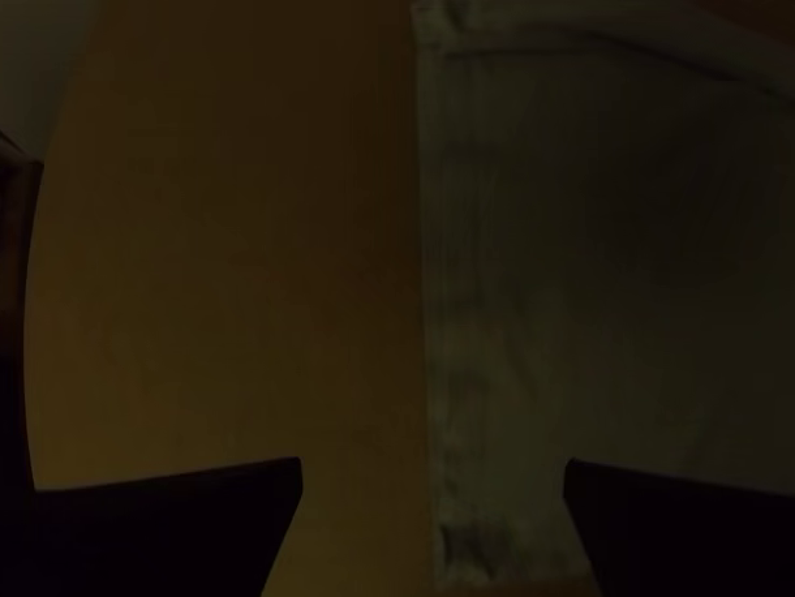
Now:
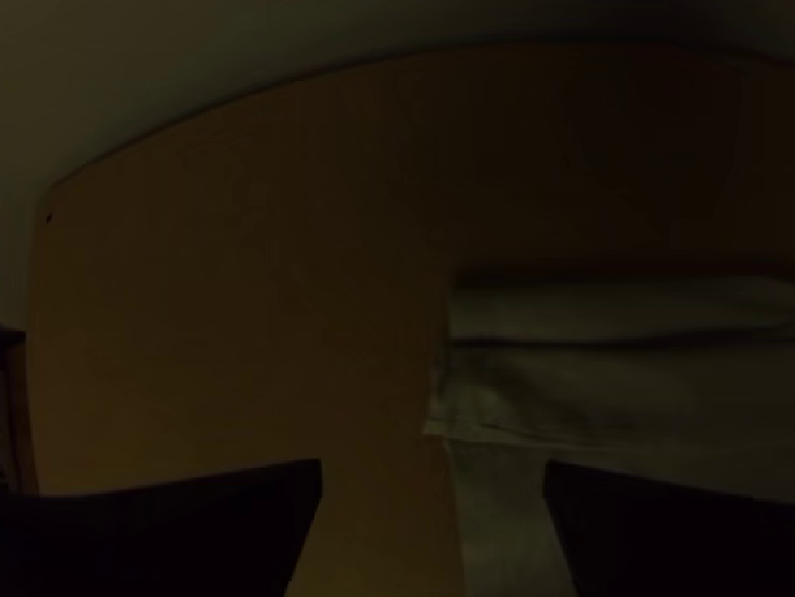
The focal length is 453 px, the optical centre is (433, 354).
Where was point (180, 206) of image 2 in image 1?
out of view
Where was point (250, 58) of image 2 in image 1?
out of view
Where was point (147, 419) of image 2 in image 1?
[189, 46]
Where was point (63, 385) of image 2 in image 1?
[116, 52]
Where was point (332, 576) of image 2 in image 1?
[307, 113]
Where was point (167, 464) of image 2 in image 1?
[194, 67]
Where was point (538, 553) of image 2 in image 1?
[478, 94]
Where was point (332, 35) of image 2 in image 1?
out of view
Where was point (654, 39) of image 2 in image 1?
out of view
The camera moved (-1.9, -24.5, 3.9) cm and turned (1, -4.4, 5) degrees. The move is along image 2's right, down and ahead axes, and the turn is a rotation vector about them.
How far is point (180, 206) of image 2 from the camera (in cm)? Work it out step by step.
In image 1: out of view, so can't triangulate
Depth ≈ 22.8 cm
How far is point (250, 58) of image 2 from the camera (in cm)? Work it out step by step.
In image 1: out of view, so can't triangulate
Depth ≈ 22.2 cm
